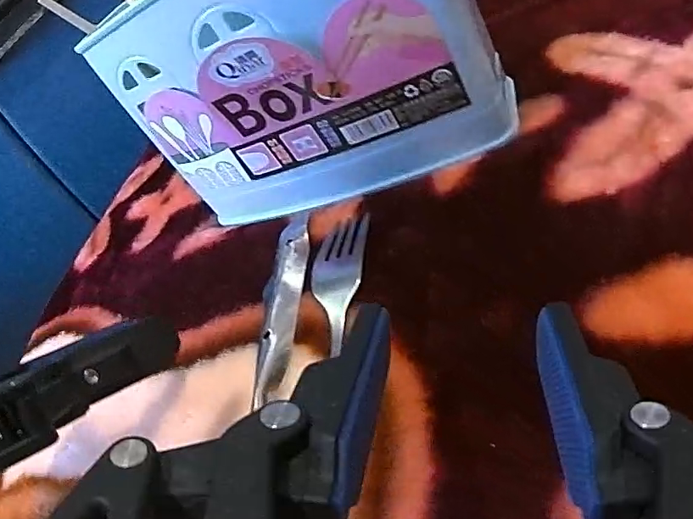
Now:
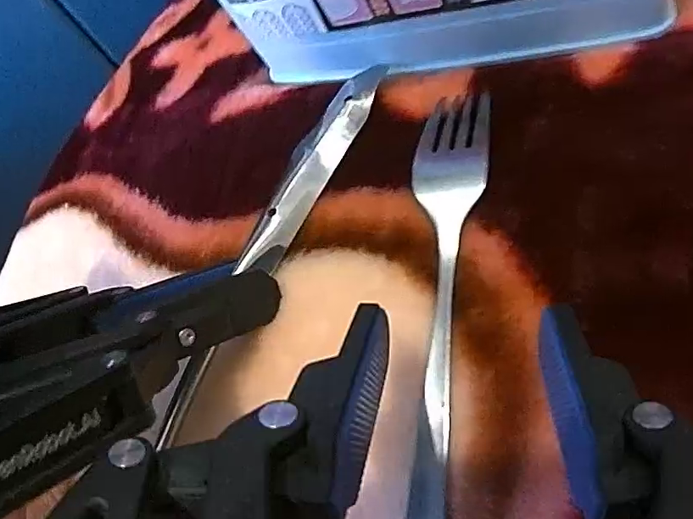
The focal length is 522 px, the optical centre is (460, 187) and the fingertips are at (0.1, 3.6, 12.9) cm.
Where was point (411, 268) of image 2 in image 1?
[313, 349]
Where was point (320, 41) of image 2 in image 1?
[247, 188]
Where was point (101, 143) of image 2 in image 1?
[89, 282]
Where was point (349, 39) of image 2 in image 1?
[268, 185]
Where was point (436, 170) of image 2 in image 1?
[327, 275]
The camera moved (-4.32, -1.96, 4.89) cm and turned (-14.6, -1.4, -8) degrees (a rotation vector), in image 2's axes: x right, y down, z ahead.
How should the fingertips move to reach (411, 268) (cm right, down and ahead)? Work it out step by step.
Match in image 1: (313, 349)
Lens distortion: too large to triangulate
Estimated depth: about 15.3 cm
Right of the camera = (x - centre x) * depth / focal length = (411 - 460) * 15.3 / 522 = -1.4 cm
Down from the camera = (y - centre y) * depth / focal length = (268 - 187) * 15.3 / 522 = 2.4 cm
Offset = (right, down, depth) - fingertips = (-1.4, 2.4, 15.3) - (0.1, 3.6, 12.9) = (-1.5, -1.2, 2.4) cm
Is that point where the fingertips would close? no
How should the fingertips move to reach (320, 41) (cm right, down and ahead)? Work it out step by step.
Match in image 1: (247, 188)
Lens distortion: too large to triangulate
Estimated depth: about 20.8 cm
Right of the camera: about -5.9 cm
Down from the camera: about -6.1 cm
Offset = (right, down, depth) - fingertips = (-5.9, -6.1, 20.8) - (0.1, 3.6, 12.9) = (-6.0, -9.7, 7.9) cm
Is that point where the fingertips would close? no
